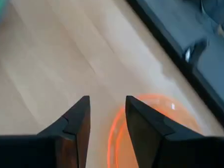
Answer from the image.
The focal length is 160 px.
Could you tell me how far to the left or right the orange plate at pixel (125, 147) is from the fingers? About 30 millimeters right, I think.
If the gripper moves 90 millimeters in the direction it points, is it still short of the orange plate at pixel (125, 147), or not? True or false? False.
